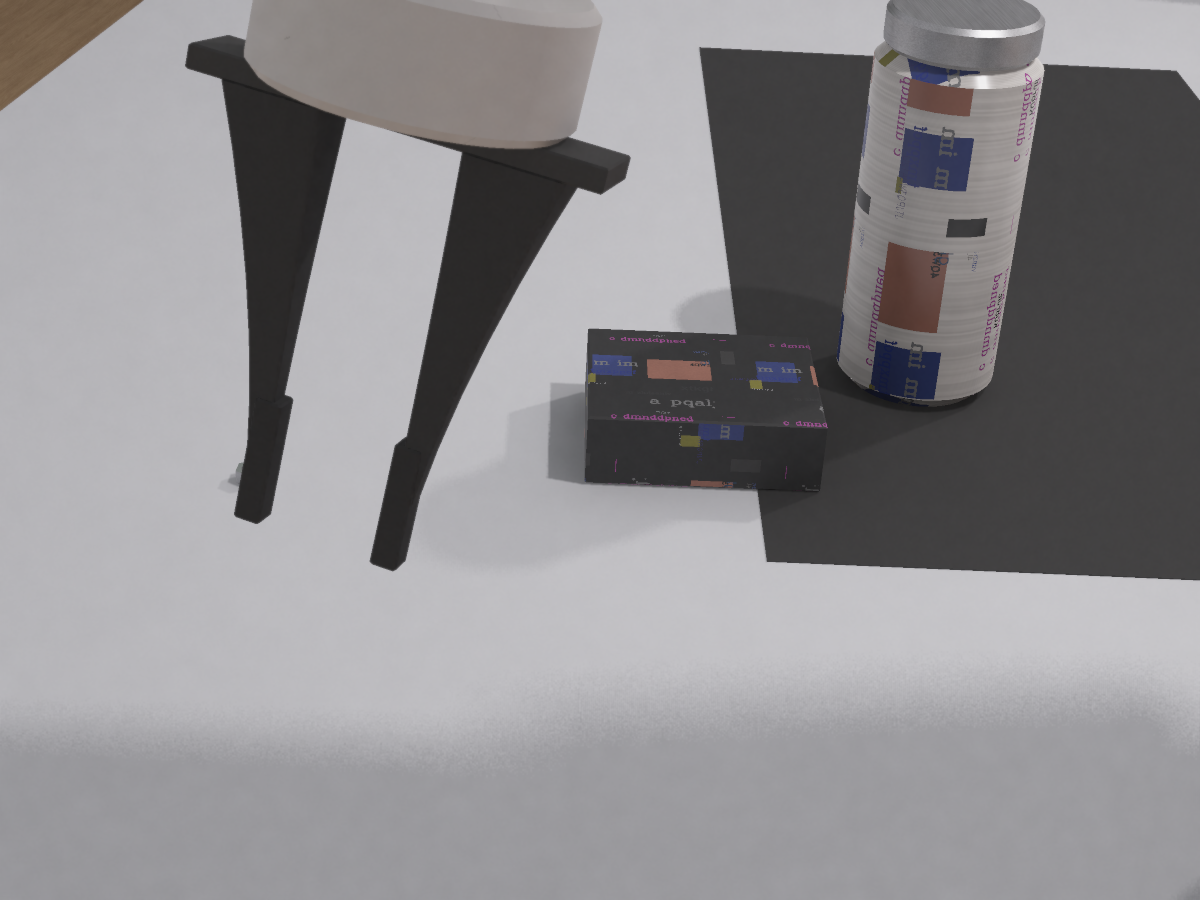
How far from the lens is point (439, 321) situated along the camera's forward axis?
436 millimetres

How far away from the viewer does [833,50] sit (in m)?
1.146

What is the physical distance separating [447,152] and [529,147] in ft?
1.876

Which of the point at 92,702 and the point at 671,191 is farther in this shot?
the point at 671,191

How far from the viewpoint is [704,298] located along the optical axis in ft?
2.746

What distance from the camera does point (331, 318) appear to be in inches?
31.58

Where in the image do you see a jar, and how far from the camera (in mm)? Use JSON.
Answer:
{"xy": [939, 197], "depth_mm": 710}

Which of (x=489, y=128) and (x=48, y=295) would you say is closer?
(x=489, y=128)

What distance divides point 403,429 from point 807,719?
21.6cm

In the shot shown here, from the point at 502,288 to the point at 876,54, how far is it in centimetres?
33.1

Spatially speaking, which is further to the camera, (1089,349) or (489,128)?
(1089,349)

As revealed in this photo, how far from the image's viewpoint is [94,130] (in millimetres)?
974

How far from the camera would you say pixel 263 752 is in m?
0.556

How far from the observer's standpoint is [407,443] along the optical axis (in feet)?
1.473

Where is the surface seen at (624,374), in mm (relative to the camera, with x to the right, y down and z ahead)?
(9, -28, 711)

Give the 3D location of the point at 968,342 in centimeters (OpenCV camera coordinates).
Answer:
(14.2, -4.1, 74.2)

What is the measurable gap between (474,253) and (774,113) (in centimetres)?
64.5

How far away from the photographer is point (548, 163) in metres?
0.414
